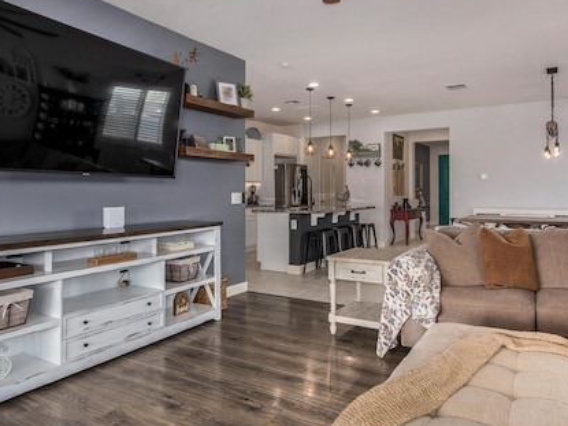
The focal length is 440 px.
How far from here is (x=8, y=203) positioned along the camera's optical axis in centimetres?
302

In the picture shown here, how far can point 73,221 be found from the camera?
341 centimetres

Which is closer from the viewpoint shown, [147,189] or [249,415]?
[249,415]

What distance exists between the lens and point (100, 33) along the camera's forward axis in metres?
3.52

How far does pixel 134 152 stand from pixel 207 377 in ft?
6.00

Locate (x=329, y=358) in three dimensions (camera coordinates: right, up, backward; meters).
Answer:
(0.32, -1.02, -3.12)

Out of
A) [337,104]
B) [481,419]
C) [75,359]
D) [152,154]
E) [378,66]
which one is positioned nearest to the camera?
[481,419]

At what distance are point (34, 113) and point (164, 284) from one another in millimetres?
1583

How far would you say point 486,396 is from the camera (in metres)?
1.56

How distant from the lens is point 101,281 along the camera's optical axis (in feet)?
11.8

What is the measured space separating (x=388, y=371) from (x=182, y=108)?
9.66ft

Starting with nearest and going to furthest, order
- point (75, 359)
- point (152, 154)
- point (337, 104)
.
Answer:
point (75, 359) → point (152, 154) → point (337, 104)

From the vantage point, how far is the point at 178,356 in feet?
10.6

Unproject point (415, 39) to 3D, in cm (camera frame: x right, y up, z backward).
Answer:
(131, 173, -418)

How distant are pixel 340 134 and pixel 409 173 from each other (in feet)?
7.05

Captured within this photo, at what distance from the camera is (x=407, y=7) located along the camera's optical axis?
3445 millimetres

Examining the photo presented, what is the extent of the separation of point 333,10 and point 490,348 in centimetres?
285

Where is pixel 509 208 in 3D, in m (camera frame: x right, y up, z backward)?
(3.87, 0.08, -7.25)

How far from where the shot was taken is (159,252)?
368 centimetres

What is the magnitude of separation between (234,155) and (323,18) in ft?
5.34

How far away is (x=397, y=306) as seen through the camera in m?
3.07

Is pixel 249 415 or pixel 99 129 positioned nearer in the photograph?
pixel 249 415

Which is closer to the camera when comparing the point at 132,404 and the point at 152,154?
the point at 132,404
